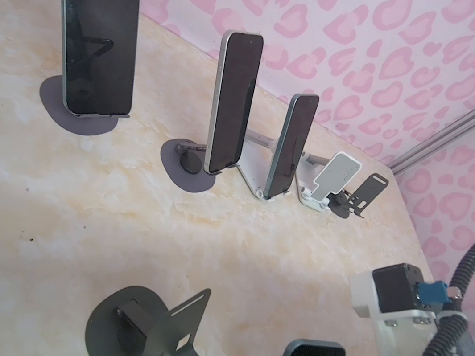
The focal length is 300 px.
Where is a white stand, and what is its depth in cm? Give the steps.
Pixel: (322, 183)
Opposite edges: (300, 201), (339, 151)
Size in pixels = sqrt((339 - 300)^2 + (201 - 151)^2) = 63 px
Physical size: about 10.4 cm
Distance = focal length * physical size / size in pixels = 300 * 10.4 / 63 = 49.5 cm
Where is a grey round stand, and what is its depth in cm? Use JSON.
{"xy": [51, 92], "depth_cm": 34.6}
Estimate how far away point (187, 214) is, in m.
0.385
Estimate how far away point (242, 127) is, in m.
0.384
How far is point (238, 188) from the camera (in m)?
0.466
